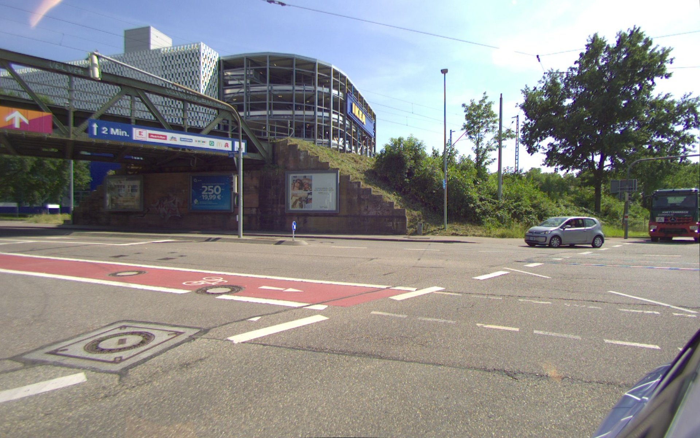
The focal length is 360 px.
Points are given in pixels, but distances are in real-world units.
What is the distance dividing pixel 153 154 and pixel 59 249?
564 inches

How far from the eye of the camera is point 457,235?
21.9 meters

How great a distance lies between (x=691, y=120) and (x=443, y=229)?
35679 mm

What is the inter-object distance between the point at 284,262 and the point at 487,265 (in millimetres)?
5645

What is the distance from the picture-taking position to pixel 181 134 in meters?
22.5

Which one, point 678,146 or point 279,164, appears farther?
point 678,146

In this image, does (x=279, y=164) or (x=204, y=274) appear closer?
(x=204, y=274)

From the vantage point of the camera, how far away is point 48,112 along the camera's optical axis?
1864 centimetres

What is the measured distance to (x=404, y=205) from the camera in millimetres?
24341

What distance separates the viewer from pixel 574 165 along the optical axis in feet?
140

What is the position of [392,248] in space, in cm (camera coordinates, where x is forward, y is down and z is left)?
(1476, 131, -193)

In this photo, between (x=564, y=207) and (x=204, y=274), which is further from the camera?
(x=564, y=207)

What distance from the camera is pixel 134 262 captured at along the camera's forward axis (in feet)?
34.0

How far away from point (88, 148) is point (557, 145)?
41.8m

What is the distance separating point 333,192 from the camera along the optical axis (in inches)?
958

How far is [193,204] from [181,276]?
68.5 feet

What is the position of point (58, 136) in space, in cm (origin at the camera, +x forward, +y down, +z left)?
(1910, -397, 1514)

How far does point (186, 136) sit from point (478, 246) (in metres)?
18.3

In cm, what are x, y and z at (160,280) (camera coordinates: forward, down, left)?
(762, 134, 388)

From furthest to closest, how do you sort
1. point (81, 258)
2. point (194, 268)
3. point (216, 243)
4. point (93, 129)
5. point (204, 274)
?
point (93, 129)
point (216, 243)
point (81, 258)
point (194, 268)
point (204, 274)

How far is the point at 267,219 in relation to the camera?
25.9 metres

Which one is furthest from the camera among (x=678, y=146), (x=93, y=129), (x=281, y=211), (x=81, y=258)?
(x=678, y=146)

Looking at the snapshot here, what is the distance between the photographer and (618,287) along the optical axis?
718 centimetres
